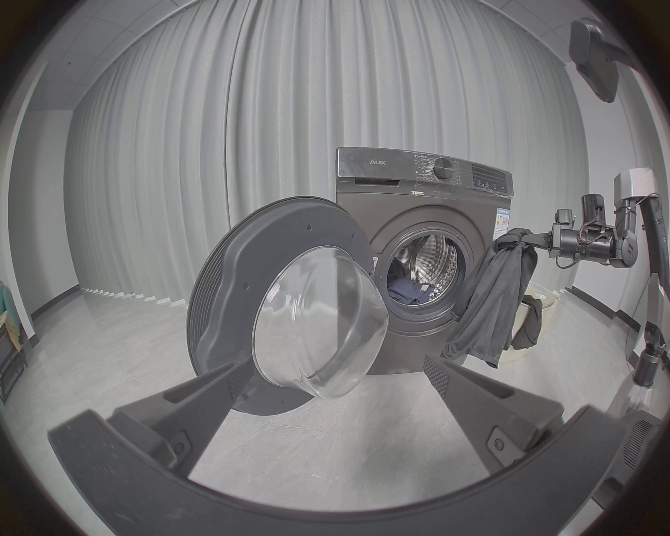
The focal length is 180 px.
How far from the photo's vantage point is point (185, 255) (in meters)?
1.08

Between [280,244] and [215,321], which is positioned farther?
[280,244]

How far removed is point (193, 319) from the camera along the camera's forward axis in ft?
0.62

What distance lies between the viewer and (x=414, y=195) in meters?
0.46

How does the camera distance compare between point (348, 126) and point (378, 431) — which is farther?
point (348, 126)

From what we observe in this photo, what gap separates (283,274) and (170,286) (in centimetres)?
158.5

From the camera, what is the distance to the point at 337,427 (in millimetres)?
500

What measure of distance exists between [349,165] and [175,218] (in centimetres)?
126.3

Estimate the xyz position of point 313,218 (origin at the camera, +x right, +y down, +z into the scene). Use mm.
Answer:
(-34, -79, 285)

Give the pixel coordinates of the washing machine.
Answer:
(419, 244)

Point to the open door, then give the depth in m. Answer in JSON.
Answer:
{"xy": [293, 307], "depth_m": 0.250}

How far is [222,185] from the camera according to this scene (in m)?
0.91

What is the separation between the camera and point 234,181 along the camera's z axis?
0.91 m

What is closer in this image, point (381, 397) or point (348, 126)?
point (381, 397)

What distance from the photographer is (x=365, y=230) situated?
1.664 feet

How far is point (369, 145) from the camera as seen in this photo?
858mm

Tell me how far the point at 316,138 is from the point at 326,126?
0.276ft

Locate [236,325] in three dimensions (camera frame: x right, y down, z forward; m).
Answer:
(-0.130, 0.078, 0.217)

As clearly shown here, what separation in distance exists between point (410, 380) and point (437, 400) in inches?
5.65
